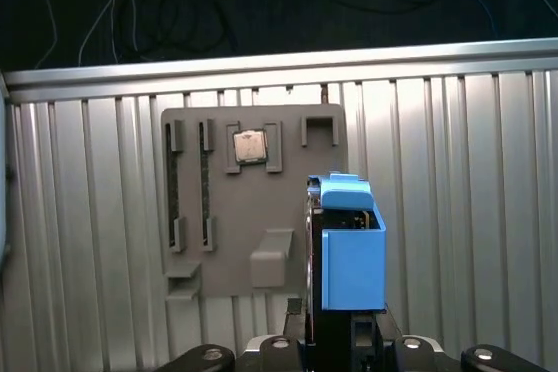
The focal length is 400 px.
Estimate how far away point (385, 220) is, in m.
0.460
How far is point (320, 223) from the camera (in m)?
0.127
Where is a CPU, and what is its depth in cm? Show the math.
Location: (248, 147)
Edge pixels: (249, 130), (251, 163)
Apparent size = sqrt((251 - 249)^2 + (163 - 130)^2) = 33 px
True size: about 3.6 cm
Depth = focal length * true size / apparent size = 400 * 3.6 / 33 = 43.6 cm
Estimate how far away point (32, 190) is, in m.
0.457
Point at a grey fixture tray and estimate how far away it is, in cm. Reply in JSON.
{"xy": [287, 133], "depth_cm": 45.0}
